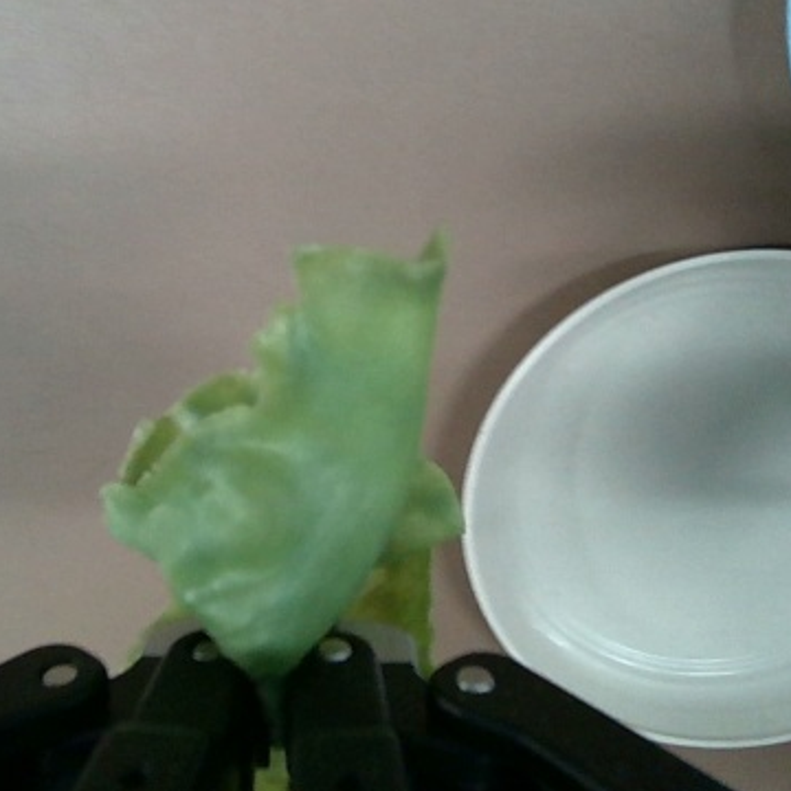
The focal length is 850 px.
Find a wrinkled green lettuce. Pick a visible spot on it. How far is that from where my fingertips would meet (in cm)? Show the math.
Where the fingertips would meet: at (291, 610), depth ≈ 16.4 cm
Wrinkled green lettuce: at (286, 504), depth ≈ 11.8 cm
Forward = object depth - fingertip depth = 11.8 - 16.4 = -4.6 cm
Right of the fingertips ≈ 0.2 cm
Down from the fingertips ≈ -3.2 cm
Straight-line distance = √(forward² + right² + down²) = √((-4.6)² + 0.2² + (-3.2)²) = 5.6 cm
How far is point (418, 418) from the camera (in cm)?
12.7
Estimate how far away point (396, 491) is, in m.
0.126
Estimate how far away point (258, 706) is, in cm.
12.1
